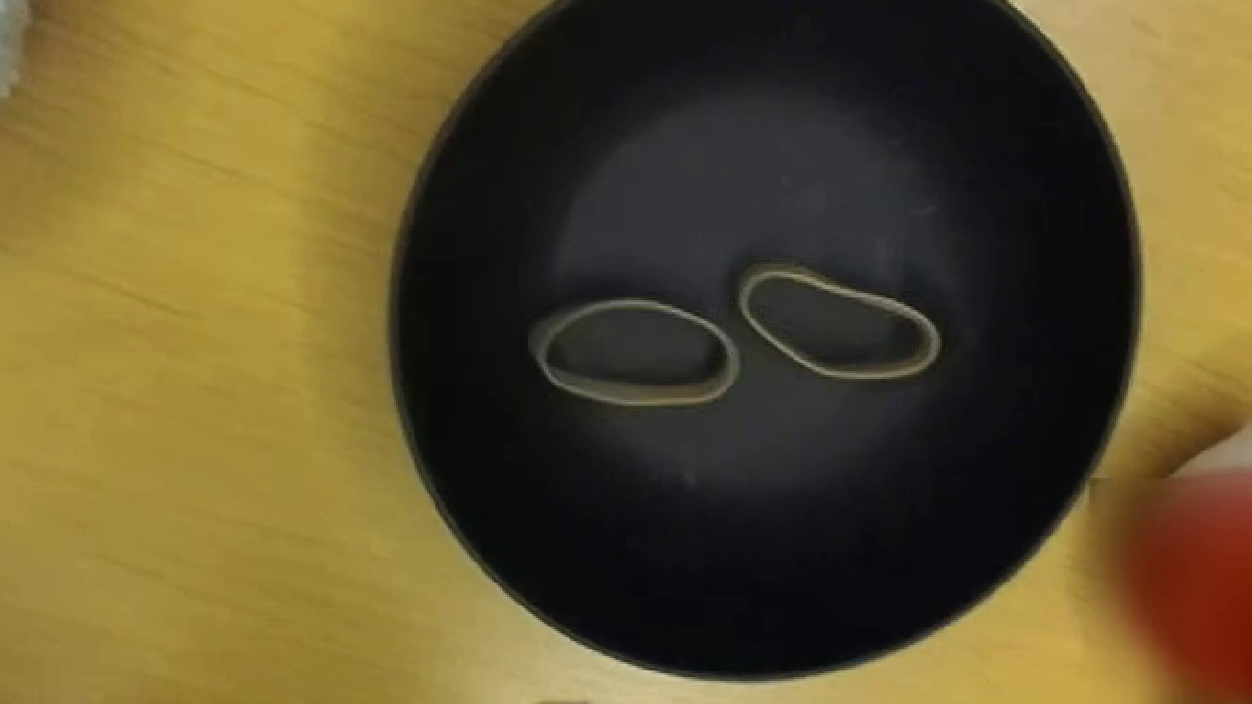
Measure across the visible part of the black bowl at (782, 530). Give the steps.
True size ~ 17.0 cm
Edge pixels: (389, 303), (1140, 303)
Size in the image = 1140 - 389 = 751 px
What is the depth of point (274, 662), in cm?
39.8
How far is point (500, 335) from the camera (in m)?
0.35
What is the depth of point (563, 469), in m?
0.36
